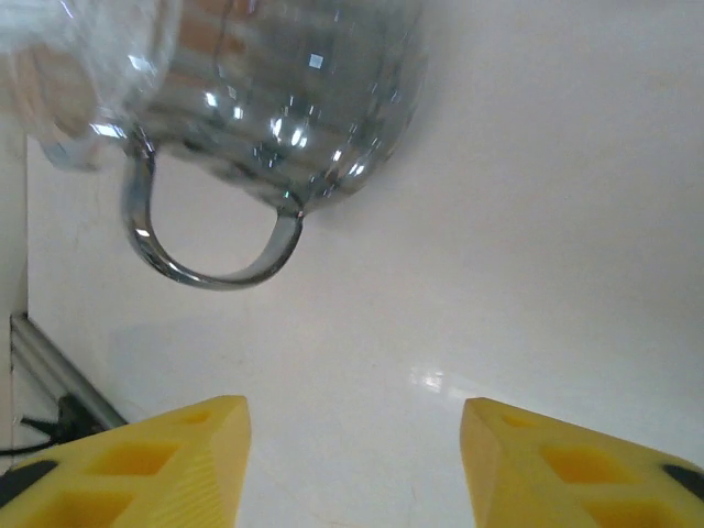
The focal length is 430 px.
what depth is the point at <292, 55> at 0.118m.
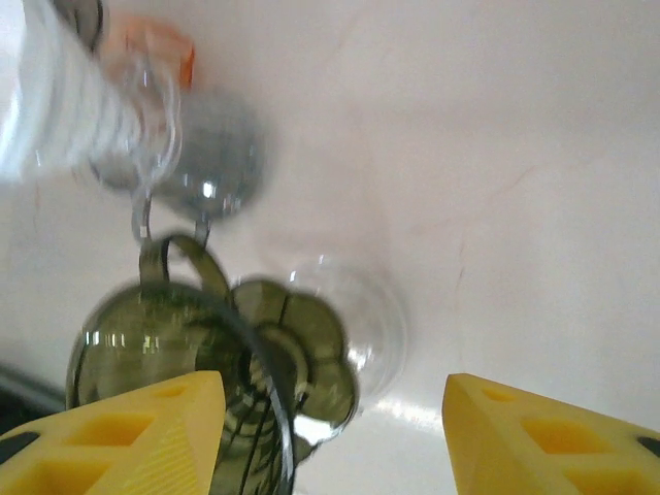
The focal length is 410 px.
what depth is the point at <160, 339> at 0.169m.
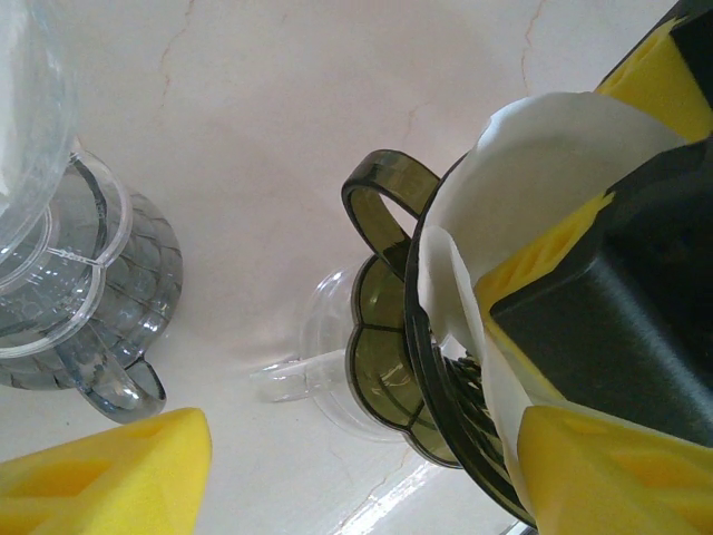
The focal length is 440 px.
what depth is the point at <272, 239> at 0.268m.
